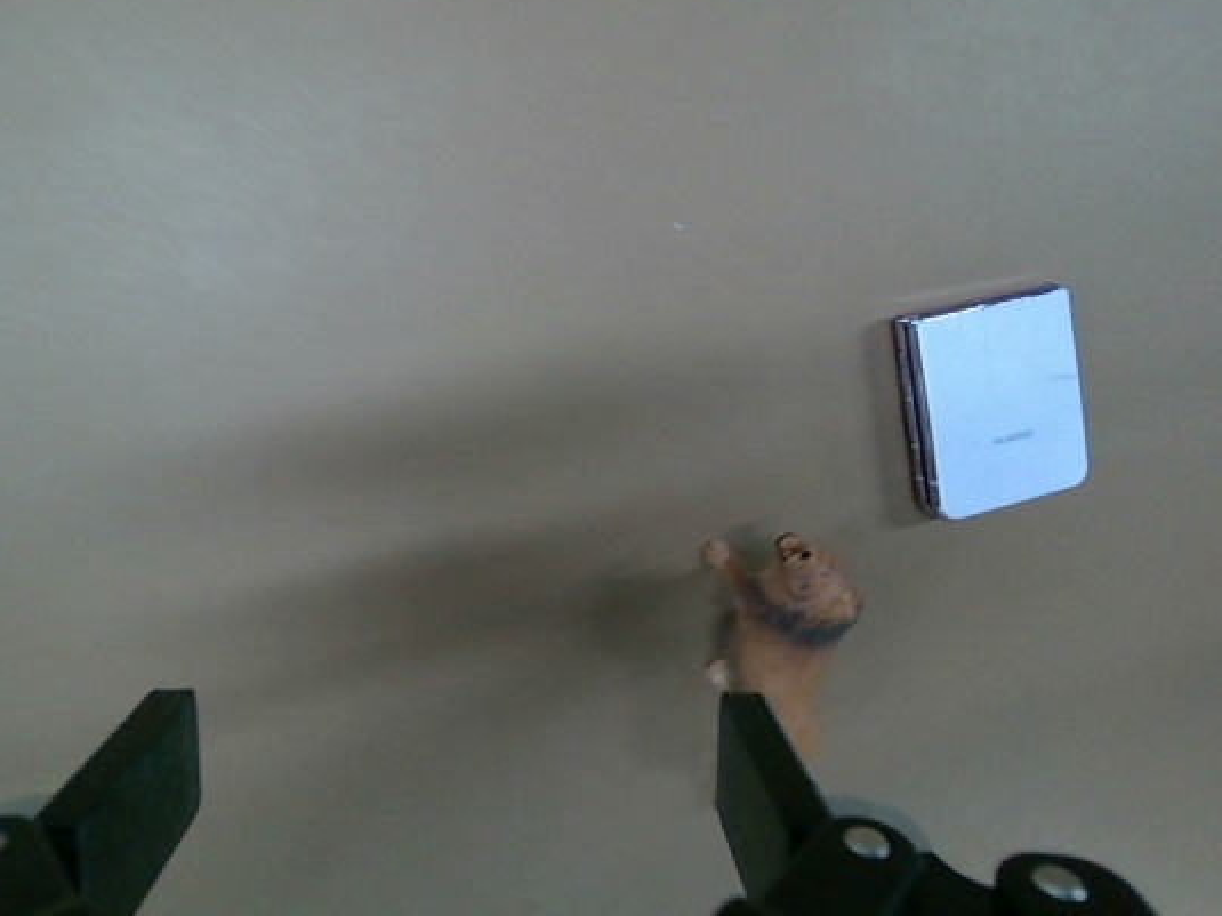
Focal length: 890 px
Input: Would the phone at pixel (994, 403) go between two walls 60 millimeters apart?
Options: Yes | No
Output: No
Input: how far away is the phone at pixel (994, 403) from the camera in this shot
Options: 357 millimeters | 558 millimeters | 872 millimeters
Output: 357 millimeters
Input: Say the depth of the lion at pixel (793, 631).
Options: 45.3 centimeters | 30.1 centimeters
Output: 30.1 centimeters
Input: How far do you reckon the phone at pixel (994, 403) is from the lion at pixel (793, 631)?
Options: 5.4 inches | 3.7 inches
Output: 5.4 inches
